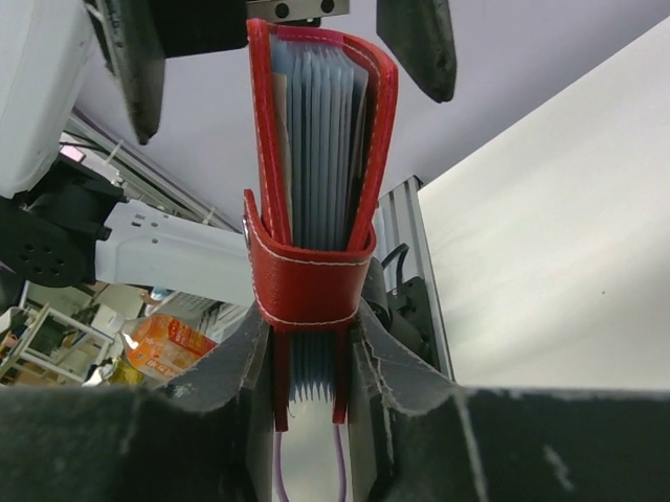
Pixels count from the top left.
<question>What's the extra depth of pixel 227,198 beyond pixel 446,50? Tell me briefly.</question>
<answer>Roughly 60.2 cm.</answer>
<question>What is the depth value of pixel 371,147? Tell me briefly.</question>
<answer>9.9 cm, roughly.</answer>
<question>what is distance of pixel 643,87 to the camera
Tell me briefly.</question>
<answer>About 48.1 cm from the camera.</answer>
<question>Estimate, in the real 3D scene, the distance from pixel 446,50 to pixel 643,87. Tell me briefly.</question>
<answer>46.4 cm</answer>
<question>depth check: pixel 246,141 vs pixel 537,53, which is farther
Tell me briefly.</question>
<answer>It would be pixel 246,141.</answer>
